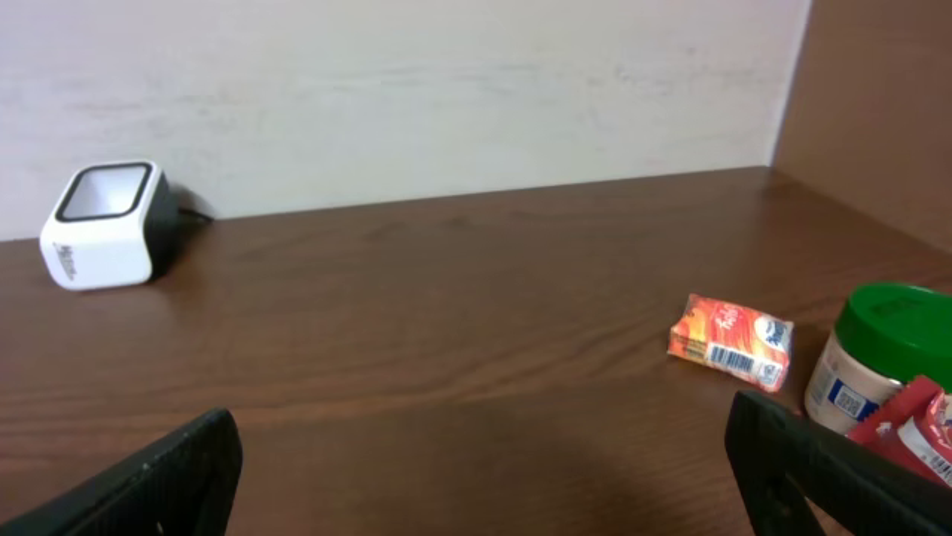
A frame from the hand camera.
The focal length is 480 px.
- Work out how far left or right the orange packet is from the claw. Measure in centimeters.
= 17.8 to the right
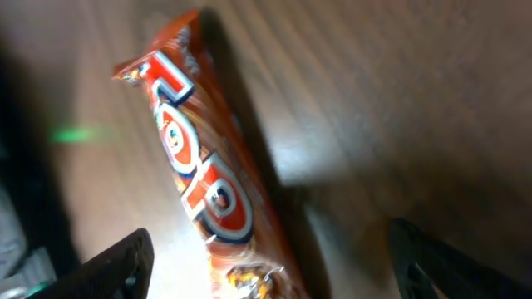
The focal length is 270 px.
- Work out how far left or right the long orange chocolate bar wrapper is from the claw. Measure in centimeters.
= 1.5 to the left
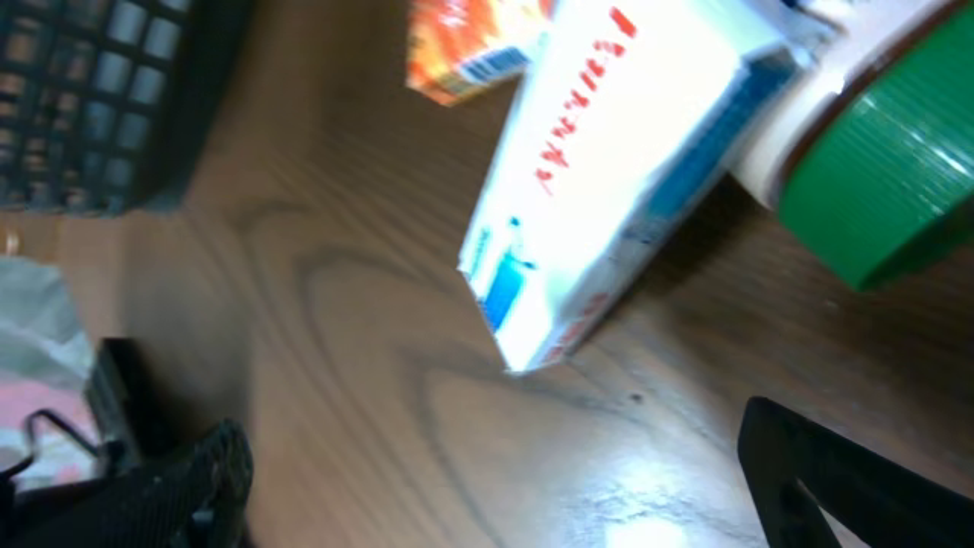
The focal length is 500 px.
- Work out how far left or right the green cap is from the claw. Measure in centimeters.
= 6.8 to the right
